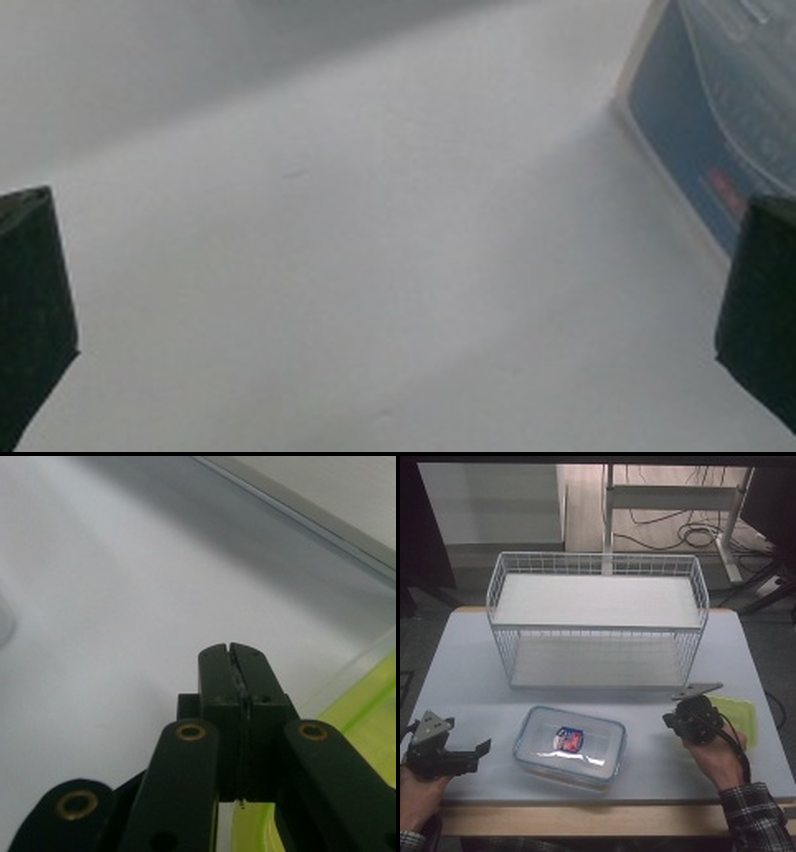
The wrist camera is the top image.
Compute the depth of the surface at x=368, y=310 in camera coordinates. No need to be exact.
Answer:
16 centimetres.
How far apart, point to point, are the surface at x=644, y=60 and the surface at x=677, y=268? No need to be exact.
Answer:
6 centimetres.
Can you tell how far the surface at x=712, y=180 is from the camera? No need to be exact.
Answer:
18 centimetres.
